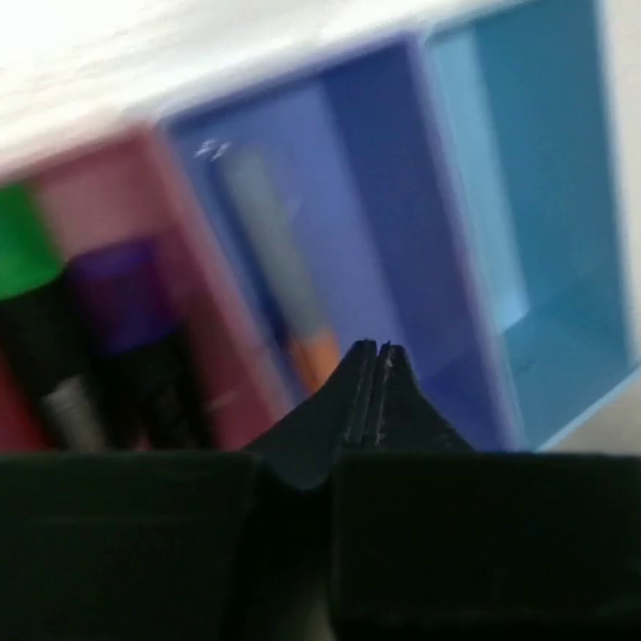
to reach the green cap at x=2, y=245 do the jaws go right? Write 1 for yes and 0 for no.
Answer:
0
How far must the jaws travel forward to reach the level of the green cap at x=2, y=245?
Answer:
0.032 metres from the fingertips.
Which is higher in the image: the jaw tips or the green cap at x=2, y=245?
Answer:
In the image, the green cap at x=2, y=245 appears higher than the jaw tips.
